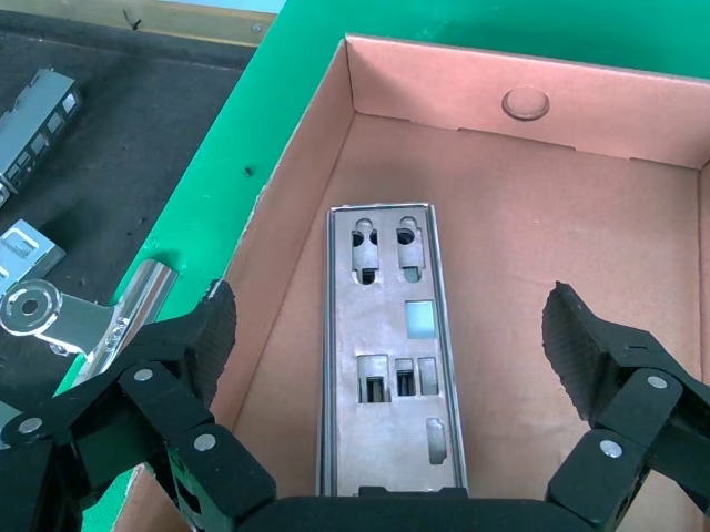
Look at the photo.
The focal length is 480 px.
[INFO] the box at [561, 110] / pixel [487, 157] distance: 4 cm.
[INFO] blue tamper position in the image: Not visible.
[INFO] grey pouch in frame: No.
